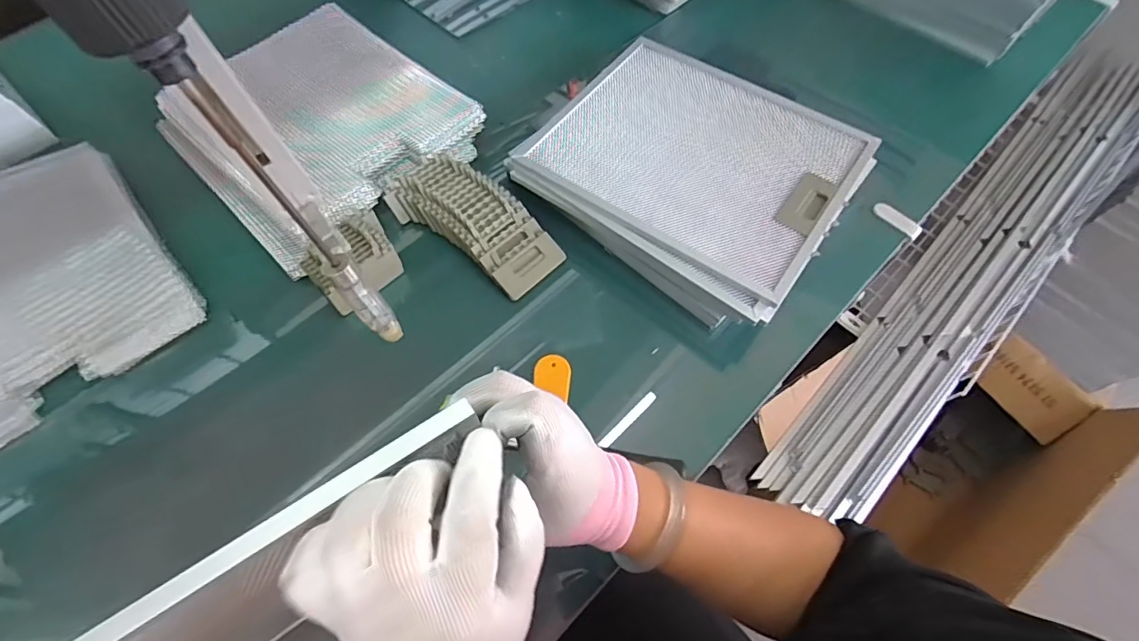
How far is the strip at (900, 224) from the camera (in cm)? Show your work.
Edges: (874, 204), (919, 235)
Real size ~ 6.9 cm
Size in the image = sqrt((919 - 874)**2 + (235 - 204)**2) = 55 px
Focal length ~ 520 px
Distance = focal length * real size / size in the image = 520 * 6.9 / 55 = 65.2 cm
